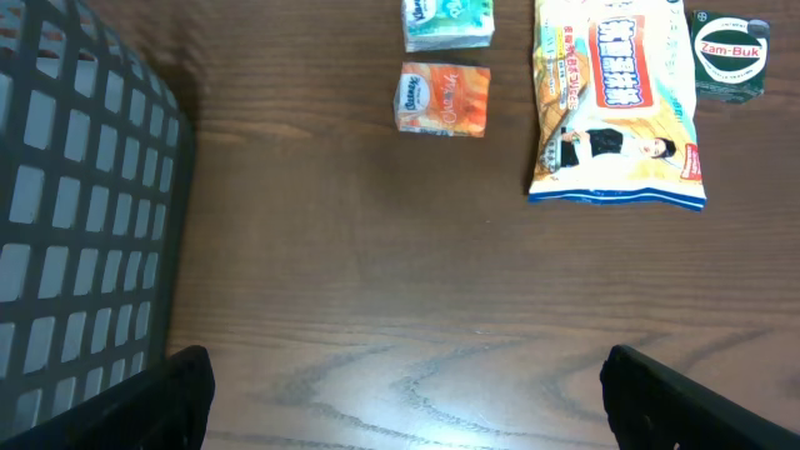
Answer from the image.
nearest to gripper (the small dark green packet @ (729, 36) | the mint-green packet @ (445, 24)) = mint-green packet
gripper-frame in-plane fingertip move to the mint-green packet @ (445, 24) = right 1.3 inches / up 2.9 inches
